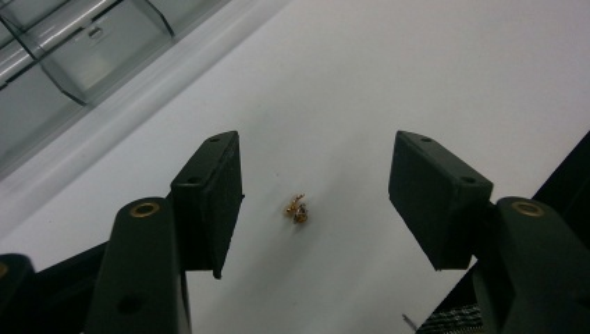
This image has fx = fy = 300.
* **the point at 578,139 distance to camera:** 0.158 metres
* **the white table sheet at pixel 418,63 distance from lens:** 0.171 metres
* **the point at 355,220 vs the point at 64,279 closest:** the point at 64,279
* **measured depth of the point at 400,82:** 0.168 metres
